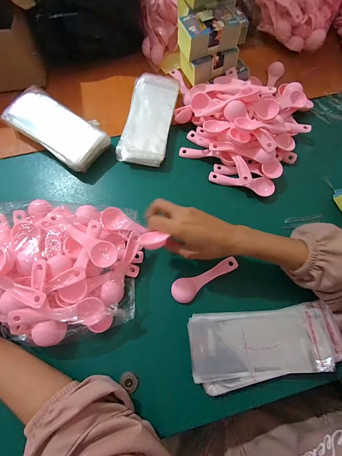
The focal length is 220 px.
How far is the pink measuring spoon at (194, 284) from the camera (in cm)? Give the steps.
Edges: (174, 299), (232, 257)
True size across the line of sight ≈ 11.4 cm
Size in the image = sqrt((232 - 174)^2 + (299 - 257)^2) = 72 px
Depth = focal length * true size / size in the image = 220 * 11.4 / 72 = 34.8 cm
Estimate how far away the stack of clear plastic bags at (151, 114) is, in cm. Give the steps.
Edges: (158, 75), (139, 165)
True size across the line of sight ≈ 17.7 cm
Size in the image = sqrt((158 - 139)^2 + (165 - 75)^2) = 92 px
Depth = focal length * true size / size in the image = 220 * 17.7 / 92 = 42.3 cm
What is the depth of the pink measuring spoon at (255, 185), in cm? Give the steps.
Edges: (210, 172), (274, 190)
True size across the line of sight ≈ 11.9 cm
Size in the image = sqrt((274 - 210)^2 + (190 - 172)^2) = 66 px
Depth = focal length * true size / size in the image = 220 * 11.9 / 66 = 39.7 cm
